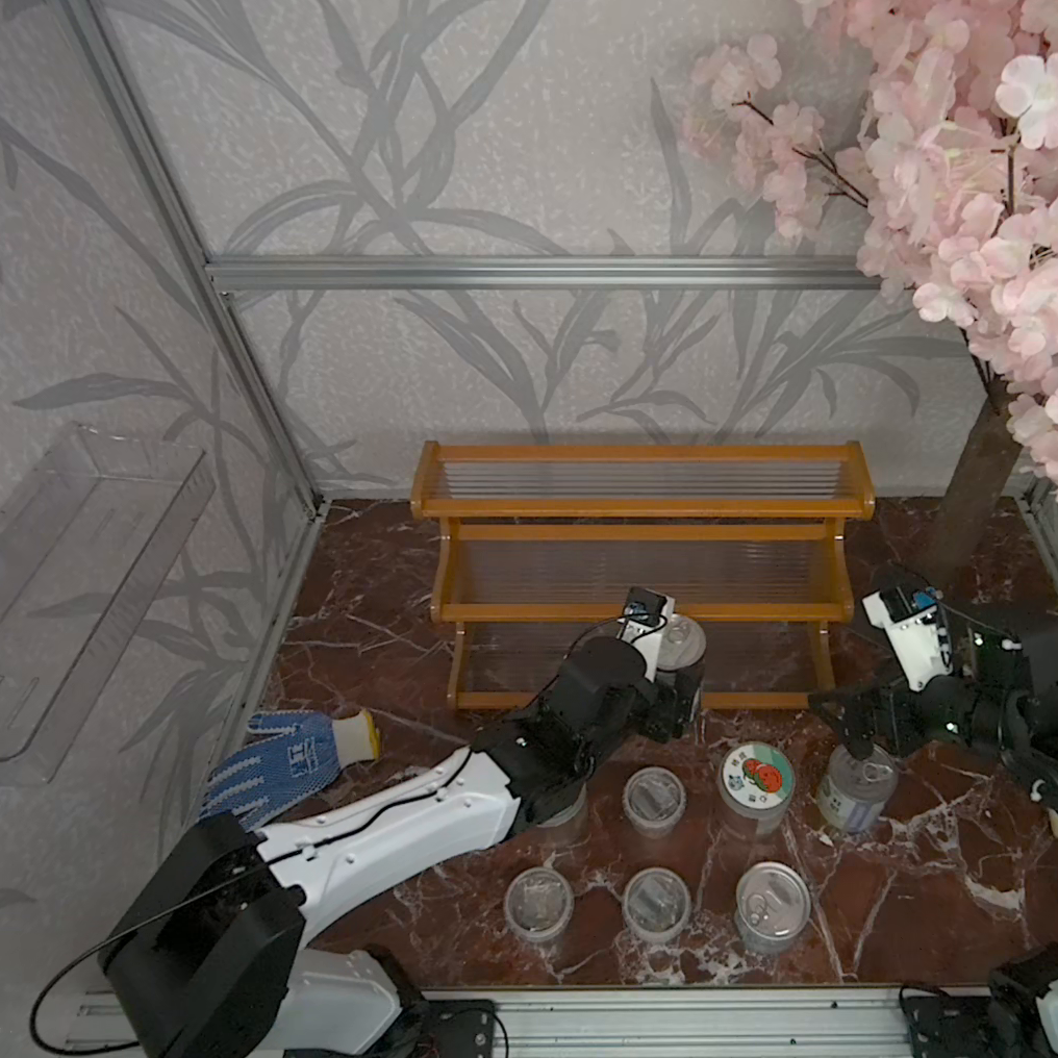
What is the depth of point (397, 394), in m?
1.125
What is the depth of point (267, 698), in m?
1.006
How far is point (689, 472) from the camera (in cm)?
120.5
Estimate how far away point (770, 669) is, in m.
1.028
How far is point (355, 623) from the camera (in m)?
1.081
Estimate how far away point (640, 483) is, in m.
1.225
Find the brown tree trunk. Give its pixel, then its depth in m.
(961, 526), 0.915 m
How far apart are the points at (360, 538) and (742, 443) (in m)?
0.612
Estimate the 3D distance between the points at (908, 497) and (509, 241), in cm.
71.7
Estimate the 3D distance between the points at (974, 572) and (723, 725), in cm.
46.2
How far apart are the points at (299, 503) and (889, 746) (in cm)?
99.5
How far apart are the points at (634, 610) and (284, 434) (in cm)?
73.7
